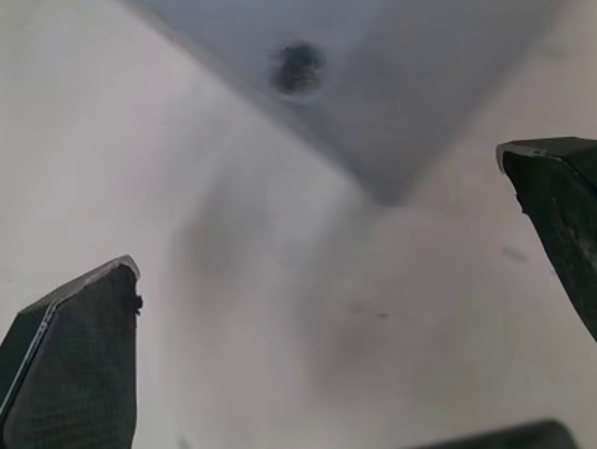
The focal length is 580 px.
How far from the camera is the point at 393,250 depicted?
0.12 meters

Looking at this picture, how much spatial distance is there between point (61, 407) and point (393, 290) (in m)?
0.07

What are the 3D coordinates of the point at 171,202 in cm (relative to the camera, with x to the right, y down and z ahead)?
(-3.1, -0.5, 13.9)

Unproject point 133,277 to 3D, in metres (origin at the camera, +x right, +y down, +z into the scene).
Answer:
(-0.030, 0.010, 0.105)

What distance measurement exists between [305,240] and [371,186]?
1.9cm

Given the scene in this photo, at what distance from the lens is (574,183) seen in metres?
0.08

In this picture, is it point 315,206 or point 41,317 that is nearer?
point 41,317

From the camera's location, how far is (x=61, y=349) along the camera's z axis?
3.05 inches

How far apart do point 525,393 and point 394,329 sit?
0.03 meters

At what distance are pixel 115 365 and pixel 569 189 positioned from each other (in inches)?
2.87

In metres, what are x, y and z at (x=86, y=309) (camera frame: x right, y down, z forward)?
(-0.033, 0.013, 0.087)

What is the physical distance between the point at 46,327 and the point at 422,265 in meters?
0.07

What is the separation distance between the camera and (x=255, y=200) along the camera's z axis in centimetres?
13.5

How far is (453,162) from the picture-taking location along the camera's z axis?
12.3 centimetres

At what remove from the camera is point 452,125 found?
123mm

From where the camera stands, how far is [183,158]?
142mm

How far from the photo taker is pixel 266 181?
0.443 ft

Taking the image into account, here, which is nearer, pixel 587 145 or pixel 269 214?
pixel 587 145

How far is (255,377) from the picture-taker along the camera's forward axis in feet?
0.40

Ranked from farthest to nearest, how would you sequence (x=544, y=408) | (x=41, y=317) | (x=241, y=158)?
(x=241, y=158), (x=544, y=408), (x=41, y=317)

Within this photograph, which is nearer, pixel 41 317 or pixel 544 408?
pixel 41 317

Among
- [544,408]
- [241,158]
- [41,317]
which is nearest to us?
[41,317]
